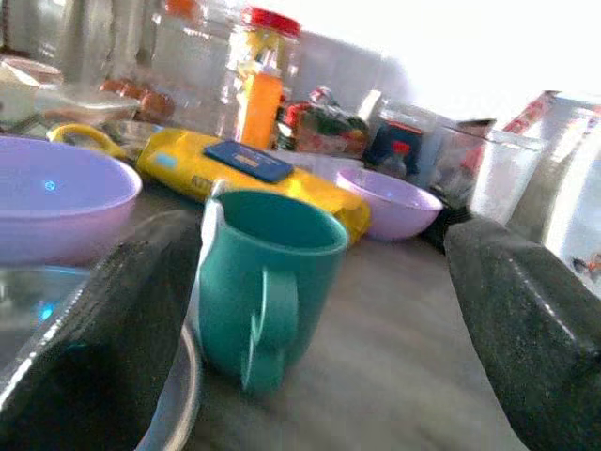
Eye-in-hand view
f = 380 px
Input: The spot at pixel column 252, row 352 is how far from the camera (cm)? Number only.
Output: 17.8
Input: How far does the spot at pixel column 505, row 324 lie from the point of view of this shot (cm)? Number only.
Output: 7.2
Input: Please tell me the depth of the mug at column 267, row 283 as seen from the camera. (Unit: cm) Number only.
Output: 17.3
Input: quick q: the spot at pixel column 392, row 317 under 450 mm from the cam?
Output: Yes
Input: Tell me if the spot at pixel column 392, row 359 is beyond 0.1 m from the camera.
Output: Yes
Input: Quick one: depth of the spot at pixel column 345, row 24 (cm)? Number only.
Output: 67.9
